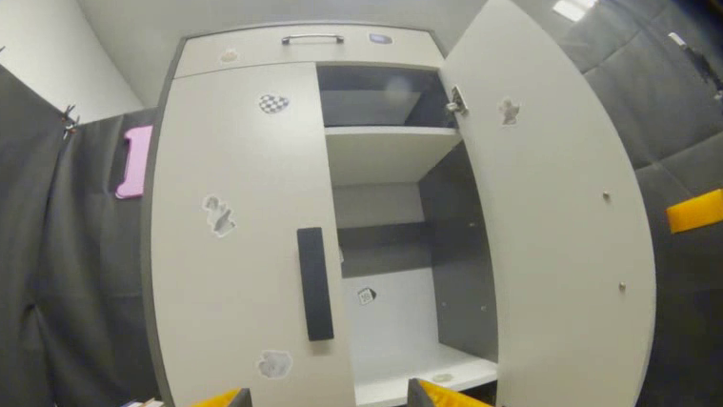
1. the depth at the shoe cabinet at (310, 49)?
The shoe cabinet at (310, 49) sits about 491 mm away.
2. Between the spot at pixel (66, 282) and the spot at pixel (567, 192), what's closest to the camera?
Looks like the spot at pixel (567, 192).
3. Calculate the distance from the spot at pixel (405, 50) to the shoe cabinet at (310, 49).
Around 183 mm.
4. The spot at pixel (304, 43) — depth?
The depth is 497 mm.
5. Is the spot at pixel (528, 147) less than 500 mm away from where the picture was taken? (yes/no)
yes
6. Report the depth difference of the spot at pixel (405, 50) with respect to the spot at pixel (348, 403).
235 mm farther.
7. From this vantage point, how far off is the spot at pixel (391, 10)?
I'd say 1622 mm.
